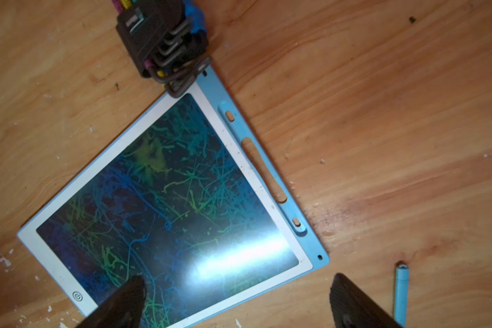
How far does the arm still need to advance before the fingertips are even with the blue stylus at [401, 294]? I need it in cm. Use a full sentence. Projected onto the approach axis, the distance from the fingertips to the blue stylus at [401, 294] comes to 4.7 centimeters.
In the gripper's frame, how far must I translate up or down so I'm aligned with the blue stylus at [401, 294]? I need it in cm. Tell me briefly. It's 7.3 centimeters down in the gripper's frame.
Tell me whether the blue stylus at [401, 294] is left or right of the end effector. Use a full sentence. The blue stylus at [401, 294] is positioned to the gripper's right.
